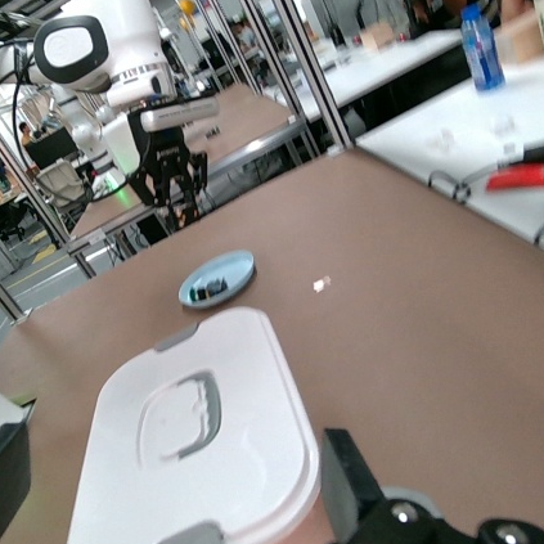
Operator: Calculate the tool-frame translation, excluding approach, that aligns the gripper with the box @ (198, 459).
A) right 0.0 centimetres, then up 15.1 centimetres B) right 0.0 centimetres, then down 15.1 centimetres
Robot: B
Operator: Forward gap along the tool axis between gripper tips and the box @ (198, 459)?
A) 25.9 centimetres B) 12.8 centimetres C) 36.9 centimetres D) 18.2 centimetres
Robot: A
